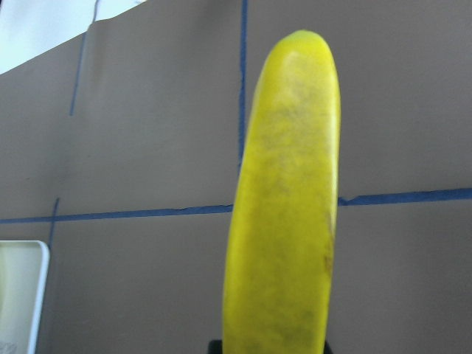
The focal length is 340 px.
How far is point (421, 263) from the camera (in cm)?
30.9
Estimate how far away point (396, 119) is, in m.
0.350
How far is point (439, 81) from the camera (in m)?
0.337
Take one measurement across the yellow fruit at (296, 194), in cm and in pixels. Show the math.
Real size ≈ 3.4 cm
Endpoints: (237, 190), (336, 197)
Apparent size = √((336 - 237)² + (197 - 190)²) = 99 px
